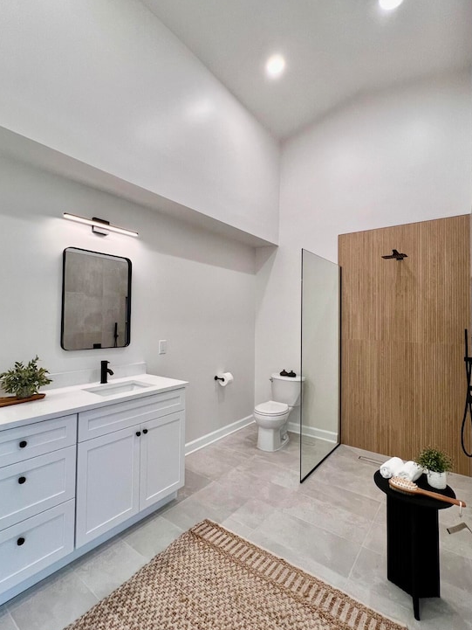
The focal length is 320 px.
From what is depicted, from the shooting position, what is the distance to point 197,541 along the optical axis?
74.8 inches

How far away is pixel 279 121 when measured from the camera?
362 cm

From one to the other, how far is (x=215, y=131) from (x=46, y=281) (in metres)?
2.03

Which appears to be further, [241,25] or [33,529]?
[241,25]

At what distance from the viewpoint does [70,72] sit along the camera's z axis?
1821 millimetres

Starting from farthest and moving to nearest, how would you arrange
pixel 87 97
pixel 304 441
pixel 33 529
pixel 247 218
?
pixel 247 218 > pixel 304 441 > pixel 87 97 > pixel 33 529

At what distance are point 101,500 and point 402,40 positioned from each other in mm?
4017

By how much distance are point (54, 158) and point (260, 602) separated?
8.62 feet

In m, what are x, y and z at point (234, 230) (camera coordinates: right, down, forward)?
(-0.02, -0.89, 3.31)

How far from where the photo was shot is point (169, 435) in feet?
7.23

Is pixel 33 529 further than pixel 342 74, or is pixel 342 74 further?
pixel 342 74

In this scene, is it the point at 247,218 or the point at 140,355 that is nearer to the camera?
the point at 140,355

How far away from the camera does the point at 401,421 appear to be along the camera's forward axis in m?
3.06

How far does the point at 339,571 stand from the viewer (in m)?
1.73

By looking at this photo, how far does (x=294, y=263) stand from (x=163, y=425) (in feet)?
8.14

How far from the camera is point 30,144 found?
5.66 ft

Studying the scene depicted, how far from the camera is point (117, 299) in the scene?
8.18ft

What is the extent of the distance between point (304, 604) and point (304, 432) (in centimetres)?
160

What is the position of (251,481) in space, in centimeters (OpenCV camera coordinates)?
(12, 136, 261)

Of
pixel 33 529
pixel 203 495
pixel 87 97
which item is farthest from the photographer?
pixel 203 495

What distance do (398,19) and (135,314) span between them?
3074 millimetres

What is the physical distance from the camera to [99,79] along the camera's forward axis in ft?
6.44

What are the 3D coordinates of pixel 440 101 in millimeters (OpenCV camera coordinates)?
(1847, -1932, 2923)
